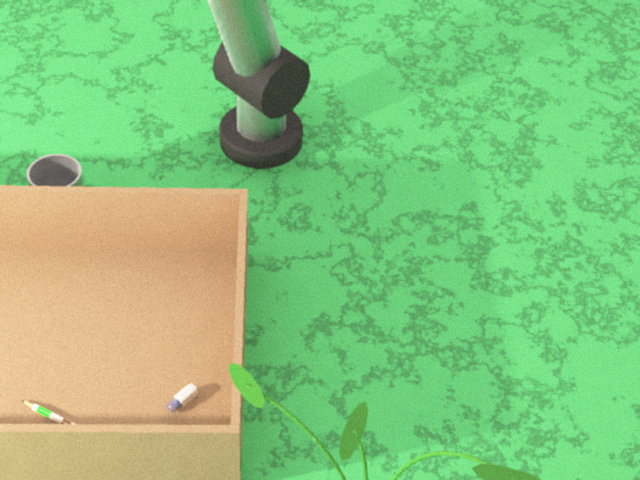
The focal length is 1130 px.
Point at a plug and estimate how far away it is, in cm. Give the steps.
Pixel: (182, 398)
Edges: (169, 409), (195, 387)
Size in pixels = sqrt((195 - 169)^2 + (409 - 387)^2) = 34 px
True size ≈ 4.4 cm
Distance from the camera = focal length * true size / size in pixels = 1130 * 4.4 / 34 = 146.2 cm
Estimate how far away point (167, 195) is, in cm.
155.5
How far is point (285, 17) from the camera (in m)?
2.05
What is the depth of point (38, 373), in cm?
147.8
